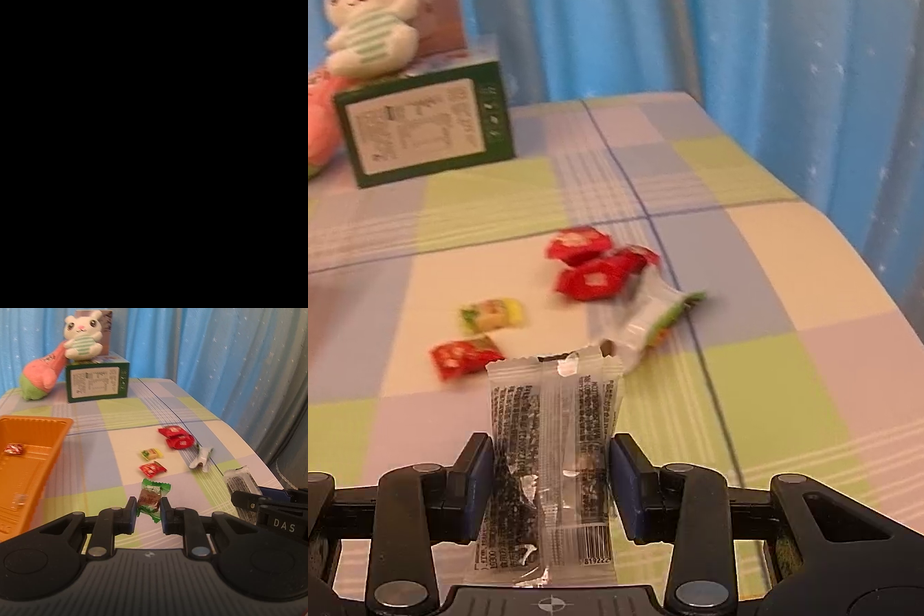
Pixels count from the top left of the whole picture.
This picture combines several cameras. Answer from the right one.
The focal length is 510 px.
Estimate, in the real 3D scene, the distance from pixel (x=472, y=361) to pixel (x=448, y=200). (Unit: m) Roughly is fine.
0.26 meters

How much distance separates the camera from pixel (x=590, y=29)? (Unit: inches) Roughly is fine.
32 inches

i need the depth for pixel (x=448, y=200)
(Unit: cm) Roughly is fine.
53 centimeters

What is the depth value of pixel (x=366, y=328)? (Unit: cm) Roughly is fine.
38 centimeters

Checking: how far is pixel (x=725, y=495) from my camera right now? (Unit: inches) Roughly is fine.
3 inches

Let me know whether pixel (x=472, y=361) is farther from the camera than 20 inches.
no

